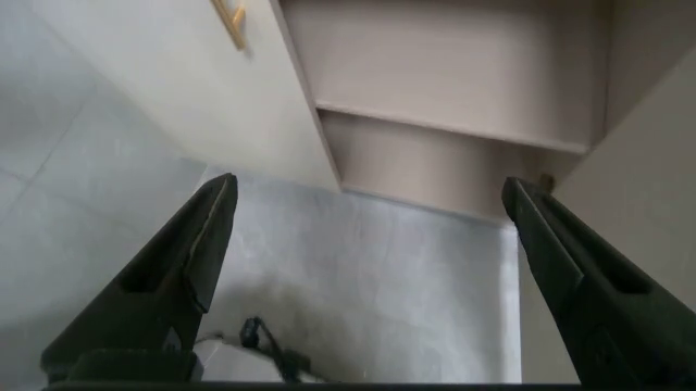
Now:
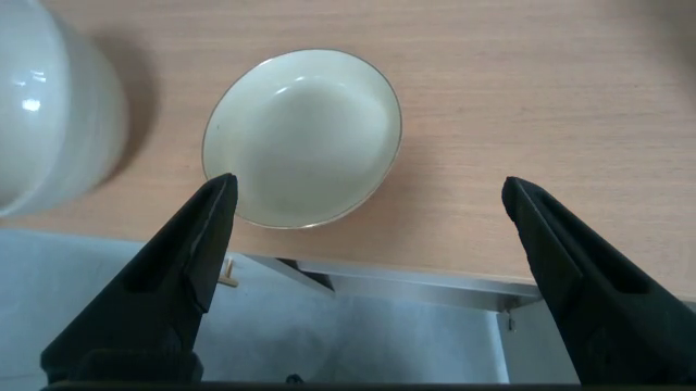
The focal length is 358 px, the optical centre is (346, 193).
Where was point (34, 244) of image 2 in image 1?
[28, 22]
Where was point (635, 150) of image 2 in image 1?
out of view
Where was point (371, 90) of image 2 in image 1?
out of view
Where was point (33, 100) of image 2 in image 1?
out of view
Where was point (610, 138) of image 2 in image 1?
out of view
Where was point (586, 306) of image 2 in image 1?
on the gripper
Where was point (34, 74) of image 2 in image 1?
out of view
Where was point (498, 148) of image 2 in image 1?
out of view
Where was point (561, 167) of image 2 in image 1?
out of view
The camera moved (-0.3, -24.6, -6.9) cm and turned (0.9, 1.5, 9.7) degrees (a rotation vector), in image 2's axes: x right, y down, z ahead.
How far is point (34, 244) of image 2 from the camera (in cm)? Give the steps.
Match in image 1: (28, 22)
Lens distortion: small
Corrected for the turn = (28, 22) rotated by (-0.9, -1.5, -9.7) degrees = (-12, 82)
Parallax in y = 82 − 244 = -162 px
Pixels from centre = 82 − 193 = -111 px
Depth = (focal length × move down − pixels from centre × move ahead) / parallax = (358 × (-24.6) − (-111) × (-6.9)) / (-162) = (-8806.8 − 765.9) / (-162) = -9572.7 / (-162) = 59.1 cm
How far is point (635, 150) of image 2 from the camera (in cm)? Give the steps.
Match in image 1: out of view, so can't triangulate
Depth by eye ≈ 23.0 cm
